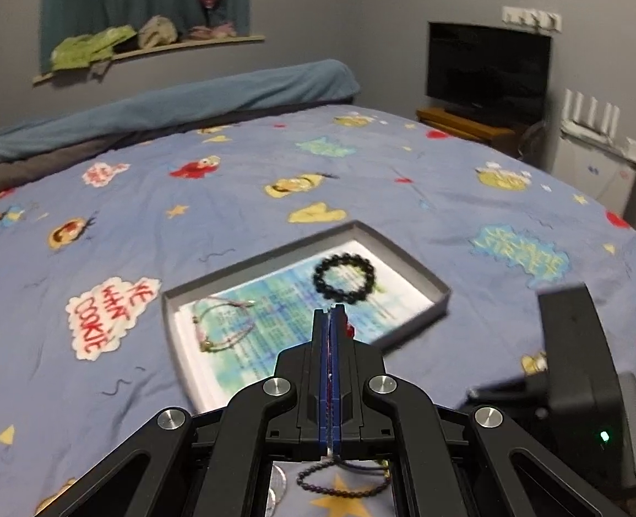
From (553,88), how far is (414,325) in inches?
61.13

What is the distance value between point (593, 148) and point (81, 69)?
2726mm

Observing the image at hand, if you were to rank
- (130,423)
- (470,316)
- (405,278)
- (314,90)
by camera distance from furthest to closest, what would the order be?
(314,90), (405,278), (470,316), (130,423)

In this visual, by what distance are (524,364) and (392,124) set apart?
3.007 feet

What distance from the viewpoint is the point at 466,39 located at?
129.8 centimetres

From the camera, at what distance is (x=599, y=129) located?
1.019 metres

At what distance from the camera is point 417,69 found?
1.824 meters

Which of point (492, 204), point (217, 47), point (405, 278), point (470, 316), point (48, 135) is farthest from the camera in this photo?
point (217, 47)

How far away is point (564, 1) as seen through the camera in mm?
916

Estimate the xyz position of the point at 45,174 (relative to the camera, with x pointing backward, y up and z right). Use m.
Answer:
(-0.784, 0.243, -0.860)

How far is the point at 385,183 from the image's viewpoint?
0.674m

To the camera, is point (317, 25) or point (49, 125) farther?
point (317, 25)

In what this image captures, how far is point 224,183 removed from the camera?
70.6 cm

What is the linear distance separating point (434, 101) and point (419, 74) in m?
0.258

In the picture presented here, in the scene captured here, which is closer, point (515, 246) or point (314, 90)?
point (515, 246)

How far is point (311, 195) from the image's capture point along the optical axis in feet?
2.103

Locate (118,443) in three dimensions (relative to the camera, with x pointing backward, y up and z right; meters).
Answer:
(-0.250, -0.181, -0.193)

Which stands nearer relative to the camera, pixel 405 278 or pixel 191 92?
pixel 405 278

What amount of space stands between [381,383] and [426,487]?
0.034m

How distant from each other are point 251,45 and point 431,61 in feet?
4.150

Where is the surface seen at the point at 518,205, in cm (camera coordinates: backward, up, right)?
(-58.2, 9.9, 39.7)

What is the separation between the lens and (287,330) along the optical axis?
1.245 feet

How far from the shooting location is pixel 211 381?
0.322 m
